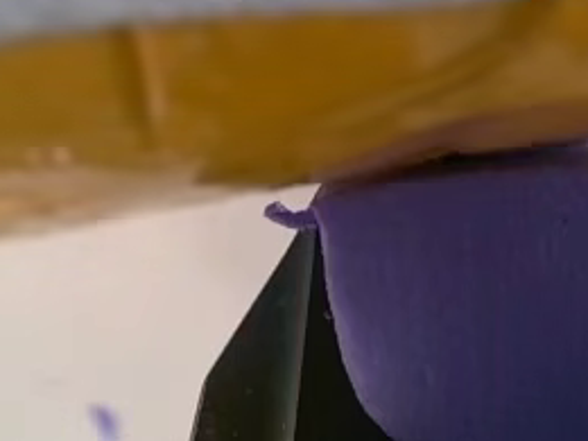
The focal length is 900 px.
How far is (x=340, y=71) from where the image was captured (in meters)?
0.061

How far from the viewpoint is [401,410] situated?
6.4cm

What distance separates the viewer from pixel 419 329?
0.063m

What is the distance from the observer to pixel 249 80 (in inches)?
2.36

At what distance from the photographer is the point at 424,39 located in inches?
2.40

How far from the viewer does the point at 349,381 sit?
0.066 meters

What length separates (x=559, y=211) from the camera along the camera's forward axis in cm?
6.1

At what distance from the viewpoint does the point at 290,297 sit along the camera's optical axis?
2.96 inches

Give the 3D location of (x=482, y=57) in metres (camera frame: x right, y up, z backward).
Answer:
(0.014, 0.012, -0.062)

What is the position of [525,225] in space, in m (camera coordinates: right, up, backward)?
(0.016, 0.000, -0.061)

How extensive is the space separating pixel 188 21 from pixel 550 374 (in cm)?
3.5

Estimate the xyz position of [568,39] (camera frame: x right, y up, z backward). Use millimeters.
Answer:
(20, 13, -63)

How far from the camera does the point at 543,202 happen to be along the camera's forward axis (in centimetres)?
6.1

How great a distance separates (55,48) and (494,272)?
0.107 ft

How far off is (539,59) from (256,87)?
0.021 m
